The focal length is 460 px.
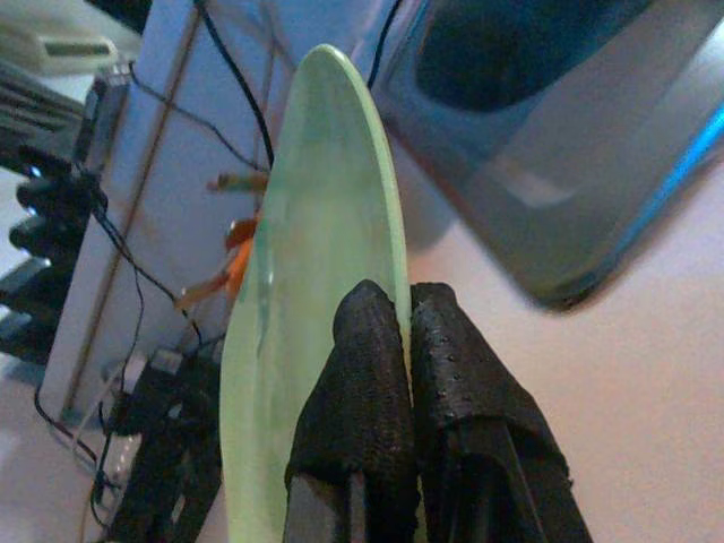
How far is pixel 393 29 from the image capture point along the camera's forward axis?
486 mm

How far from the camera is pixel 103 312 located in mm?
629

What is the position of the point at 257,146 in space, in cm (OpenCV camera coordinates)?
(-12.6, -15.1, 52.7)

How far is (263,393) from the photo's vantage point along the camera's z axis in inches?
8.85

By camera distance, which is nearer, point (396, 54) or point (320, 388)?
point (320, 388)

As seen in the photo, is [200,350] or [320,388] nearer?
[320,388]

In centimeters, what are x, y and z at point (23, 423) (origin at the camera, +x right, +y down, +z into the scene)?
(-50.7, 21.5, 67.4)

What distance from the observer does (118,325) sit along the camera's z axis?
2.103 feet

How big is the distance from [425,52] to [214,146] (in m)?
0.26

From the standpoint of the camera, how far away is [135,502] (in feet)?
1.34

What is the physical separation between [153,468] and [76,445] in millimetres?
325

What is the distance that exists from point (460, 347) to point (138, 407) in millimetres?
617

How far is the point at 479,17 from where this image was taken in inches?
15.99

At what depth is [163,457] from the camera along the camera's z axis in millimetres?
461

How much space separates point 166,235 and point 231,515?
433 mm

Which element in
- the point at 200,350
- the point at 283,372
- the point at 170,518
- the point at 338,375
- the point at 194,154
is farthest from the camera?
the point at 200,350

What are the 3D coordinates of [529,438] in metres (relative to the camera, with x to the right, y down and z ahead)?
(0.022, 0.022, 0.062)

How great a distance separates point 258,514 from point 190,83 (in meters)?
0.45

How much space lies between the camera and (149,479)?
0.43m

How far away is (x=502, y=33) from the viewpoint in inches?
16.06

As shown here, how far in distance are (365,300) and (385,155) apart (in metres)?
0.03

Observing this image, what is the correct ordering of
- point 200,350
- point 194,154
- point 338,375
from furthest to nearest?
point 200,350 → point 194,154 → point 338,375
